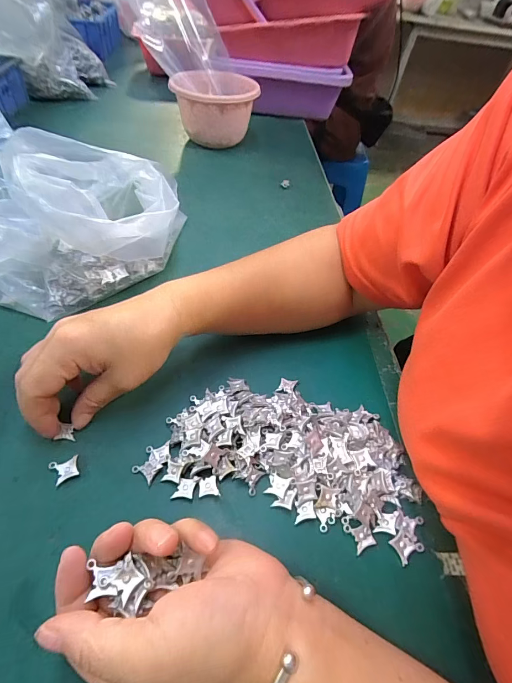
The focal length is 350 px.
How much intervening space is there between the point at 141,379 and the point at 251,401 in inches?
3.46

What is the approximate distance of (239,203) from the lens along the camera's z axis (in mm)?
510

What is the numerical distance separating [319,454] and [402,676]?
0.121 meters

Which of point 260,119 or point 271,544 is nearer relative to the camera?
point 271,544

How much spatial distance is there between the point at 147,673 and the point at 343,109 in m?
1.252

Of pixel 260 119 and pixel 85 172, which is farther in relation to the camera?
pixel 260 119

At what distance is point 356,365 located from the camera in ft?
1.101

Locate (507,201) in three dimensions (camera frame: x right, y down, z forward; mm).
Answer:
(124, -69, 172)

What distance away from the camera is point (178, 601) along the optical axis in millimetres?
156

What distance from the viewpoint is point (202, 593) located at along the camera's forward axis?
0.523 ft

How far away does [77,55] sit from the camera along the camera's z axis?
0.743 metres

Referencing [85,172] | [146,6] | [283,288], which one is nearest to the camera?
[283,288]

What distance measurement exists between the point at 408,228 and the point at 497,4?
2463 mm

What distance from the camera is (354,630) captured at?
17.0 cm

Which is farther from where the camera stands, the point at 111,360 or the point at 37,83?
the point at 37,83

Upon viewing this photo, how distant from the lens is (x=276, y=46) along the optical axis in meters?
0.635

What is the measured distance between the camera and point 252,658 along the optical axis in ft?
0.473

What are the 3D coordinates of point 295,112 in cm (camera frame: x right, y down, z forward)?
(8.3, -48.1, 73.4)

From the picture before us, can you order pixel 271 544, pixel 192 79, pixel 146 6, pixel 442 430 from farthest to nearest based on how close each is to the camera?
1. pixel 146 6
2. pixel 192 79
3. pixel 271 544
4. pixel 442 430

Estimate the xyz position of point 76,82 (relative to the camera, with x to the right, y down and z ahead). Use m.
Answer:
(-0.368, -0.528, 0.714)

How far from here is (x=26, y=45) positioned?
0.715 metres

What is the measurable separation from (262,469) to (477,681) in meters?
0.165

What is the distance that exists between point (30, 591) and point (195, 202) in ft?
1.482
